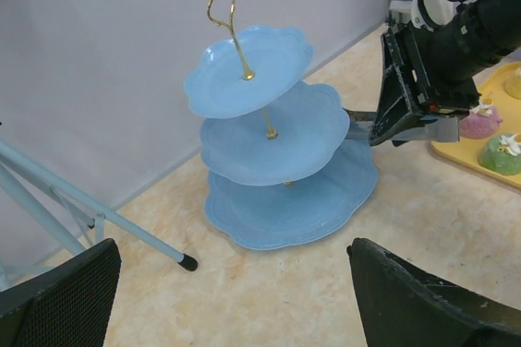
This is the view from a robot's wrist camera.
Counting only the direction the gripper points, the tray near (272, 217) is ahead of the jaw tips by 270 millimeters.
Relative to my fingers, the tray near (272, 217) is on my right.
